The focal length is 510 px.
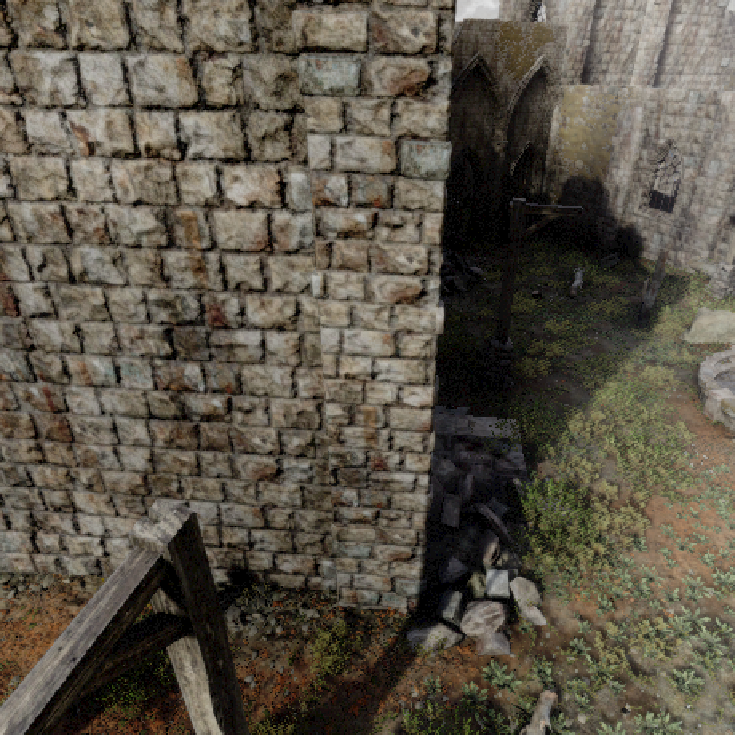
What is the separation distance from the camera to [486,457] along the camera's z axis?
10.6 metres

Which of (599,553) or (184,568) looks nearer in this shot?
(184,568)

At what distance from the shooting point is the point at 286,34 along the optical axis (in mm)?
4456

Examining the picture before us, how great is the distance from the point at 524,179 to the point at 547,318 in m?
12.9

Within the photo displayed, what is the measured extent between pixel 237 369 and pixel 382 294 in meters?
2.22

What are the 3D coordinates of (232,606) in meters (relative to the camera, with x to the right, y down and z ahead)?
(-2.03, 3.62, 8.22)

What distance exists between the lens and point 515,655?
724 centimetres

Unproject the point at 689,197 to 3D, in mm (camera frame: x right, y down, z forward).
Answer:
(13216, -7004, 19673)

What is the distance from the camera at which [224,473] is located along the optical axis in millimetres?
7412

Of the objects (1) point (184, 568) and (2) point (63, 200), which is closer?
(1) point (184, 568)

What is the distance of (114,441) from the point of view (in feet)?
24.2

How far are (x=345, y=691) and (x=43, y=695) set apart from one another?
5326 millimetres

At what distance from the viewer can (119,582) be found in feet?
10.2

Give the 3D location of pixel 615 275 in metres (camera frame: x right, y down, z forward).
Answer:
(10.32, -3.84, 20.28)

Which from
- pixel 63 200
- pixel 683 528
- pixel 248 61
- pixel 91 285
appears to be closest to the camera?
pixel 248 61

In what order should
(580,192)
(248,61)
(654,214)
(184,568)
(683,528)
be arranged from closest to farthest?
(184,568)
(248,61)
(683,528)
(654,214)
(580,192)

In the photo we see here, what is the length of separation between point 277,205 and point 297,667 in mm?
6155

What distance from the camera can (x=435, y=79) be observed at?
4.23m

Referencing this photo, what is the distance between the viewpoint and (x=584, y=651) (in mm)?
7214

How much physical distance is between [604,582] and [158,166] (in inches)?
333

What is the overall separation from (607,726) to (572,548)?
248 cm

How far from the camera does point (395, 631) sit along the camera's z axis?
768 centimetres

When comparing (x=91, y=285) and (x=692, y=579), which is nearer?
(x=91, y=285)
